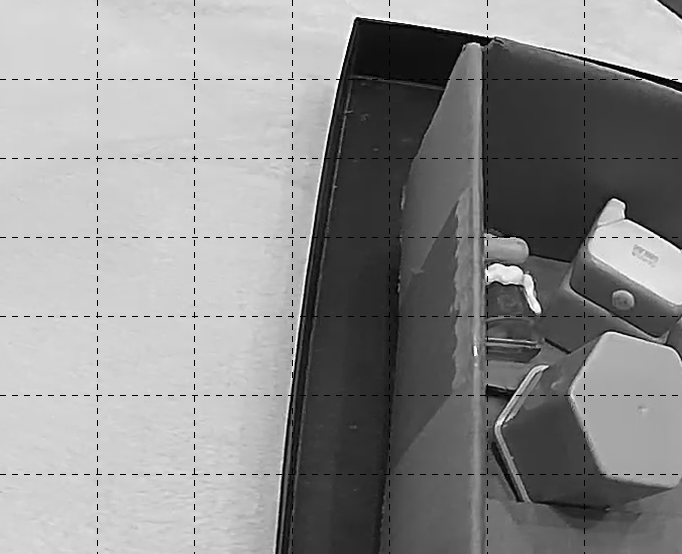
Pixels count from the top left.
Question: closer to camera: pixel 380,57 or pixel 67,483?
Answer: pixel 67,483

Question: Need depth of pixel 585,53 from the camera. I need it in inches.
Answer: 17.3 in

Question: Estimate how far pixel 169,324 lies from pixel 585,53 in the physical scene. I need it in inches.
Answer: 12.2 in

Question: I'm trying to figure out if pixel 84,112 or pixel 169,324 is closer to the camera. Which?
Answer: pixel 169,324

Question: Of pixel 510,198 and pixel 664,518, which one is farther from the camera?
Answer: pixel 510,198

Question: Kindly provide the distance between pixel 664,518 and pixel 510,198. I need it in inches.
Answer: 5.3 in

